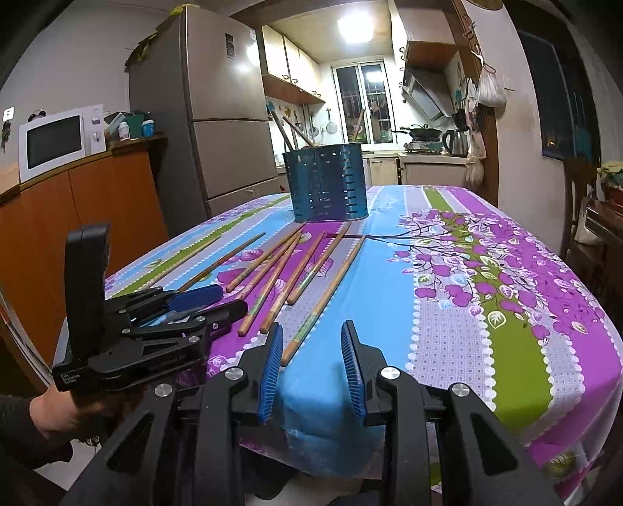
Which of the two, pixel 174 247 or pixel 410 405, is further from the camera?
pixel 174 247

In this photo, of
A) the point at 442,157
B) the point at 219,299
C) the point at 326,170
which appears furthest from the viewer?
the point at 442,157

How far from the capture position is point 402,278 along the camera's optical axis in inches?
8.74

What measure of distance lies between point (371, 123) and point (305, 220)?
3.372 metres

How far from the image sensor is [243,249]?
14.72 inches

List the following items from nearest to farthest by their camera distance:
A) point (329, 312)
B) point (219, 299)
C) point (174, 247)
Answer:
point (329, 312), point (219, 299), point (174, 247)

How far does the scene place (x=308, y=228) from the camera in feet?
1.377

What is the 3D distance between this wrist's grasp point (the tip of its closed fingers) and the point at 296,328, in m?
0.057

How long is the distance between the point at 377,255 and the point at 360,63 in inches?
146.54

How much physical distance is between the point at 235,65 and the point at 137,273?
1.144 metres

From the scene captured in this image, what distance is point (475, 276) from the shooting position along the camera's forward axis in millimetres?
197

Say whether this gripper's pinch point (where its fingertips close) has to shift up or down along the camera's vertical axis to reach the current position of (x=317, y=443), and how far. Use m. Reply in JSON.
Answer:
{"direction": "down", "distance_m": 0.069}

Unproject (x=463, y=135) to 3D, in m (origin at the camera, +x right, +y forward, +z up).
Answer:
(1.072, 1.245, 0.908)

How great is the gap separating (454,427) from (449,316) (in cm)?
12.7

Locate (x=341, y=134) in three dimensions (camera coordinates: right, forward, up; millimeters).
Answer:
(457, 3124, 1920)

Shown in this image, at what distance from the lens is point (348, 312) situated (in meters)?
0.192

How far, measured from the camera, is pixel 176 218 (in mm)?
1047

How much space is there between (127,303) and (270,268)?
0.173 meters

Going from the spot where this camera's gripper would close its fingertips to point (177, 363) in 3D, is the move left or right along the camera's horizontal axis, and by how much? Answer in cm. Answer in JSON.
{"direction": "left", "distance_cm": 8.5}

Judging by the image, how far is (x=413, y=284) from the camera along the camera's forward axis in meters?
0.210

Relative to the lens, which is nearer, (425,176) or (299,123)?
(425,176)

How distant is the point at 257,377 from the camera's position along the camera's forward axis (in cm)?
7.9

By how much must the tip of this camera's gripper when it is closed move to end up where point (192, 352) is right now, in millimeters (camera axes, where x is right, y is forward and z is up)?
(-77, 4, -19)

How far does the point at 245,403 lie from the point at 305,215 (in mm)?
411

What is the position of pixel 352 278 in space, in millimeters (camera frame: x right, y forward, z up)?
(43, 242, -13)

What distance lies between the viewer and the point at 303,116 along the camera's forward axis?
9.957 ft
